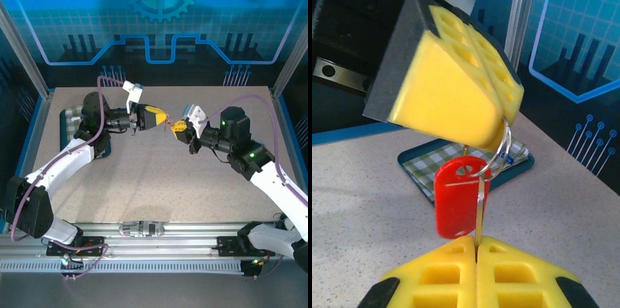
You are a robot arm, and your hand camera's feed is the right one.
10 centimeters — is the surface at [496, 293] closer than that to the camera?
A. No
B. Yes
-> B.
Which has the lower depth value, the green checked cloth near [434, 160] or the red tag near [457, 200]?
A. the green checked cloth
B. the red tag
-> B.
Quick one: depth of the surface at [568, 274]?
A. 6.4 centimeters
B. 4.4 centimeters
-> A.
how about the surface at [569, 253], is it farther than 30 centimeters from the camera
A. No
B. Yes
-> B.
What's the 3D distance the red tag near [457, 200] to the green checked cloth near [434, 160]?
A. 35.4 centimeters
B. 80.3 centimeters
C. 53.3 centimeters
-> C.
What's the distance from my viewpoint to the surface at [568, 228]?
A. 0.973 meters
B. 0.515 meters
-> B.
